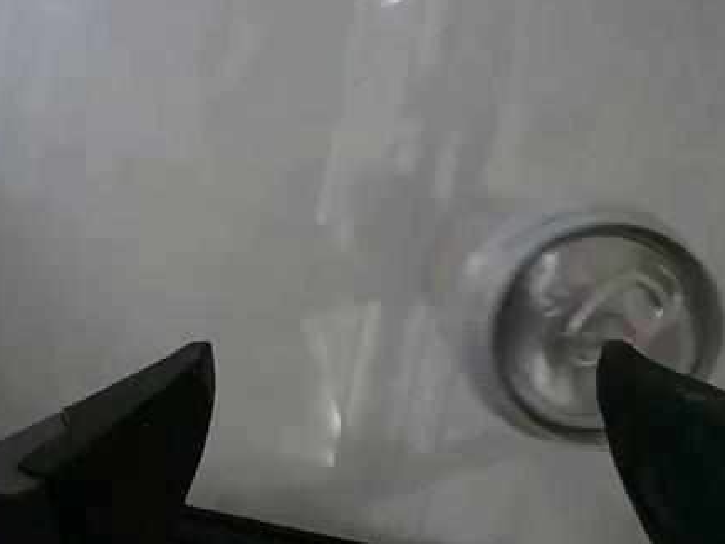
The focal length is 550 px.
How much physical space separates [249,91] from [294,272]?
0.289ft

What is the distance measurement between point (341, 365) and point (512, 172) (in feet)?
0.41

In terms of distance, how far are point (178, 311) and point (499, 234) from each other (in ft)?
0.53

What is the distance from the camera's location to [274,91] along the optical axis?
255 millimetres

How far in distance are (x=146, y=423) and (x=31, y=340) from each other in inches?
9.32

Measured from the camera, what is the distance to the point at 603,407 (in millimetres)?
101

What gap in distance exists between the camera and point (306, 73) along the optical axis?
254mm

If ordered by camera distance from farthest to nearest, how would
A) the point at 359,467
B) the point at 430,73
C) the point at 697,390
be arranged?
1. the point at 359,467
2. the point at 430,73
3. the point at 697,390

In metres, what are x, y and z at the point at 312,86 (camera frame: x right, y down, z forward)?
(-0.023, -0.087, 0.255)

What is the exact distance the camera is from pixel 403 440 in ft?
0.92

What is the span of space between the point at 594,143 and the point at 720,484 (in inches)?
8.52

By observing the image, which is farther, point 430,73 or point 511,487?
point 511,487

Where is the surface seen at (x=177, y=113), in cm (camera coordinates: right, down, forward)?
(-8.8, -7.5, 25.6)

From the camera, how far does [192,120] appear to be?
256 millimetres

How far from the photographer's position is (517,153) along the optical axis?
260mm

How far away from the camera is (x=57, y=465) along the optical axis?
0.197ft

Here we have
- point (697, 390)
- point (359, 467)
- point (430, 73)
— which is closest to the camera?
point (697, 390)

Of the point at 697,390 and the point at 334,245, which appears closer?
the point at 697,390

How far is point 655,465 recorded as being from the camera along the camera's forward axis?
86 millimetres

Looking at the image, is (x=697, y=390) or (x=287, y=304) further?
(x=287, y=304)

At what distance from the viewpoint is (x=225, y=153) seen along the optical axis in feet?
0.85

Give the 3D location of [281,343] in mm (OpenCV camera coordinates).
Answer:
(-41, 36, 273)

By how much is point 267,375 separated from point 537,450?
145 mm
